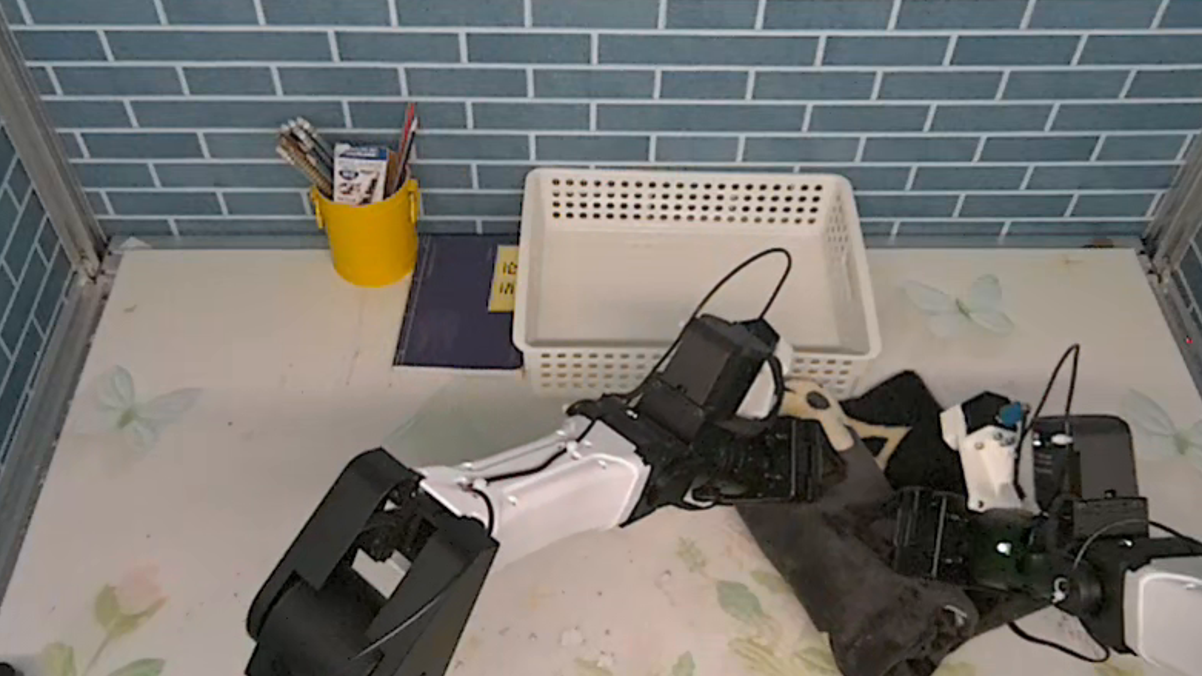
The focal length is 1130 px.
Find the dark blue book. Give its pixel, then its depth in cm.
(453, 270), 119.7 cm
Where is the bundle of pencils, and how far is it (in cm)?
(296, 140), 107.4 cm
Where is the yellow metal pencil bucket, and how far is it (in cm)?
(371, 244), 116.5 cm
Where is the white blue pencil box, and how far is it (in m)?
(360, 171), 1.072 m
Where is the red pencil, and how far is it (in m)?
(410, 123), 1.129 m
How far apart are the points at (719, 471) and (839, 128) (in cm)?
46.4
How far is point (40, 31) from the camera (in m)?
1.06
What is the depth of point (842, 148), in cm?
117.5
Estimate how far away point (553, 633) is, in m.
0.95
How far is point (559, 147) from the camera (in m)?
1.17
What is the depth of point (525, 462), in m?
0.67
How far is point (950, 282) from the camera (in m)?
1.21
